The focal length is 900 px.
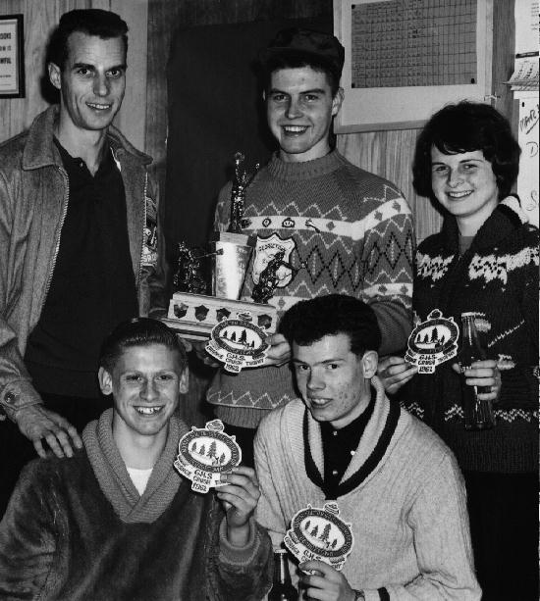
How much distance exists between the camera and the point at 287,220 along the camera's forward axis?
2924 mm

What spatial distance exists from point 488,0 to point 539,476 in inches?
67.8

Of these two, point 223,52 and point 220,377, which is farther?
point 223,52

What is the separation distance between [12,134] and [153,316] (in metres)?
1.87

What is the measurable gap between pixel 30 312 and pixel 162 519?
2.60ft

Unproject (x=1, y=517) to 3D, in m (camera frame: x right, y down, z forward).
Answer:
(-0.87, 0.70, 2.89)

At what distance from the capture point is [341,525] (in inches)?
93.3

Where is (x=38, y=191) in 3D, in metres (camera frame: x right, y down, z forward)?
(-0.73, -0.34, 2.83)

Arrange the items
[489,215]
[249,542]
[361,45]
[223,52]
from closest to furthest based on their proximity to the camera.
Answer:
[249,542] → [489,215] → [361,45] → [223,52]

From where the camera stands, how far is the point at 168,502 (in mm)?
2500

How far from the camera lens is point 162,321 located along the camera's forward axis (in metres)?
2.91

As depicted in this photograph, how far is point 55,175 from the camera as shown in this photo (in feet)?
9.41

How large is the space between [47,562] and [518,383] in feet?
4.71

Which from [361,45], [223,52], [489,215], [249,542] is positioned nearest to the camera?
[249,542]

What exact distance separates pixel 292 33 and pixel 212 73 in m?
1.36

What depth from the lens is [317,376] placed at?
260 cm

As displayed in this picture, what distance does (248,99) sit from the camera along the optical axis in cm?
420

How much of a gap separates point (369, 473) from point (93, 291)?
105 centimetres

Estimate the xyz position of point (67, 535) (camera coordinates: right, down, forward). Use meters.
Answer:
(-0.55, 0.63, 2.41)

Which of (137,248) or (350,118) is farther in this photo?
(350,118)

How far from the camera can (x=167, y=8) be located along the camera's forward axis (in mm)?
4328

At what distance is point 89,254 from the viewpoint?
2900mm

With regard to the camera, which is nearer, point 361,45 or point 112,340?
point 112,340
